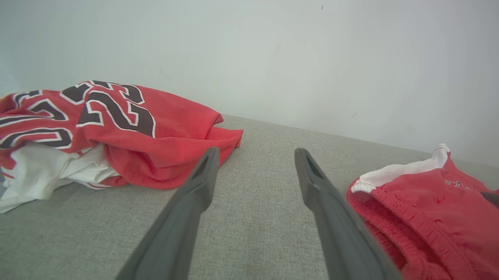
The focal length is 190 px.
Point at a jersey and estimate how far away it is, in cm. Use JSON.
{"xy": [117, 128], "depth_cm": 16.9}
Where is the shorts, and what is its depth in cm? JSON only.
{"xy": [429, 202], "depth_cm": 19.9}
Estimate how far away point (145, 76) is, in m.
0.560
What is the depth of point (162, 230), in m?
0.061
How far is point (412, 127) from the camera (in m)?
0.557
